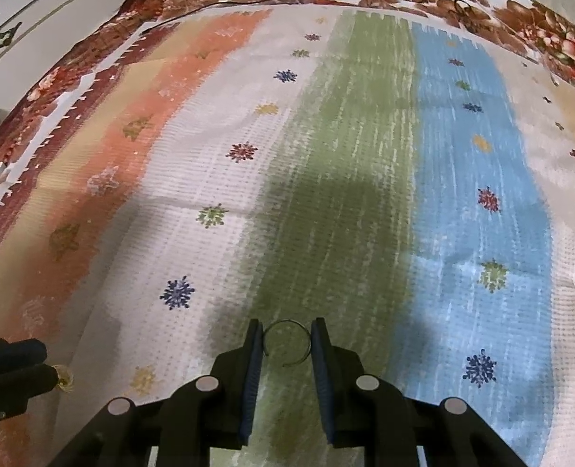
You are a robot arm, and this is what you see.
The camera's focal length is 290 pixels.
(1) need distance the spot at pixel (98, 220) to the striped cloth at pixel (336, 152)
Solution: Estimated: 199mm.
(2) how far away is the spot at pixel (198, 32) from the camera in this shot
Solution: Its depth is about 375mm.
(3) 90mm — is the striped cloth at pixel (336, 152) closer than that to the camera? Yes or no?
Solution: no
